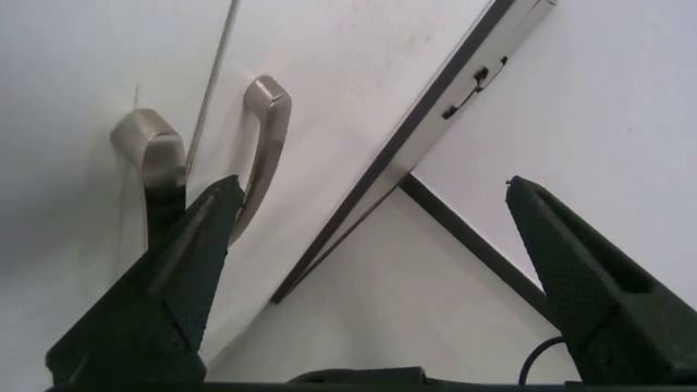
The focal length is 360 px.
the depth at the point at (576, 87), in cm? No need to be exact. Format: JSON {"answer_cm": 119}
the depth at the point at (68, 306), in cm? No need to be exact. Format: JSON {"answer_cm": 16}
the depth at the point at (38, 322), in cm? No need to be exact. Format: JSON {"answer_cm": 15}
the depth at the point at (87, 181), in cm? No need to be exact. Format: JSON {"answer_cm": 13}
